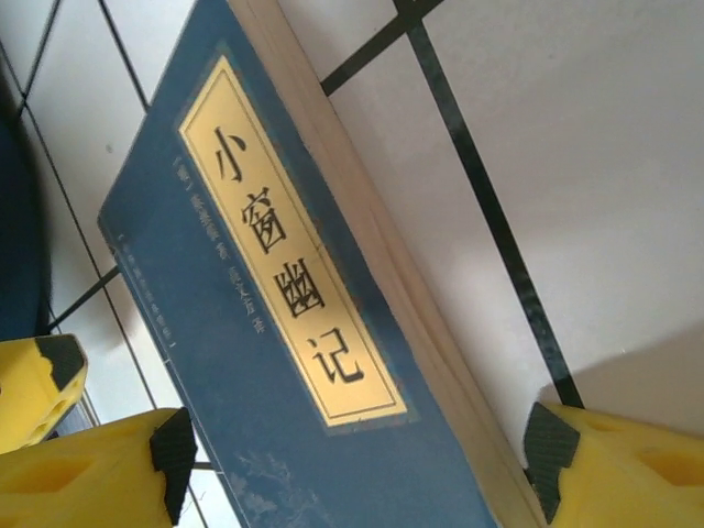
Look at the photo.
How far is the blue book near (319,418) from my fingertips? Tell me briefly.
2.8 centimeters.
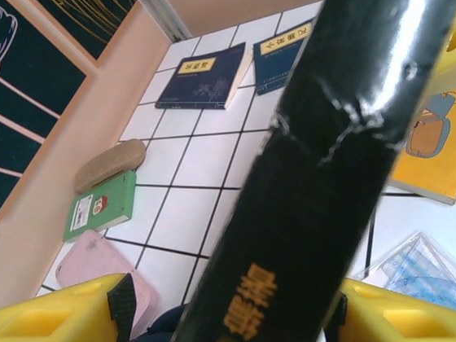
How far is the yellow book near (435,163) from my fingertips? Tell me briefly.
31.2 centimeters.
